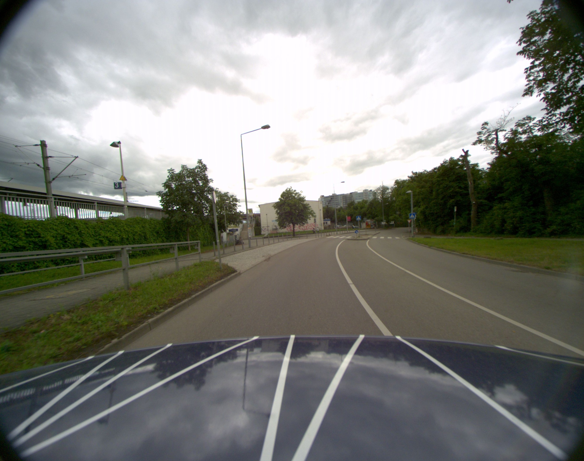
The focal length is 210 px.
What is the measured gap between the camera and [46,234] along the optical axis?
8777 mm

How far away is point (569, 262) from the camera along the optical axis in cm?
698

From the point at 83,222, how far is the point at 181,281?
32.3 feet

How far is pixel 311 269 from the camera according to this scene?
8.72 metres

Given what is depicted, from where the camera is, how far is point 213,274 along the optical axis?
6953 millimetres

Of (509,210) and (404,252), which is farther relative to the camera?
(509,210)

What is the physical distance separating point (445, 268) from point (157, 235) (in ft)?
65.4

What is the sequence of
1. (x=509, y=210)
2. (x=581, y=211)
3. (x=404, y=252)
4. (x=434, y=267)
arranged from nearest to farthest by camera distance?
(x=434, y=267)
(x=404, y=252)
(x=581, y=211)
(x=509, y=210)

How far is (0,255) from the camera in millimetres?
7364

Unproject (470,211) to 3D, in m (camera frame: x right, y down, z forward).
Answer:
(20.69, -2.46, 23.97)

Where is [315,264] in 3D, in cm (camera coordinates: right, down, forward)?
(108, 153, 986)

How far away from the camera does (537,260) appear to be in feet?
26.2

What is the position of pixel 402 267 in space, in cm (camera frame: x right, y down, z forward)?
(470, 147, 878)

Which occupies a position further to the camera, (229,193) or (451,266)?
(229,193)

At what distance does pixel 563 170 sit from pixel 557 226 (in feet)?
15.1

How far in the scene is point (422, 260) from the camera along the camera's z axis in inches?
415

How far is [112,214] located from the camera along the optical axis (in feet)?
43.7

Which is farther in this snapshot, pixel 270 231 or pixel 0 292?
pixel 270 231

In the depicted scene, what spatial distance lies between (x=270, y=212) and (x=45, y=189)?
43.0 meters

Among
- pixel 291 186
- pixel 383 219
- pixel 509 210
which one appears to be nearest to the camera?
pixel 509 210

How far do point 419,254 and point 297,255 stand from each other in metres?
7.60

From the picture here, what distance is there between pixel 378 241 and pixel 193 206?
19.3 metres

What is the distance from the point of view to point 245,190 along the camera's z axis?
59.5ft
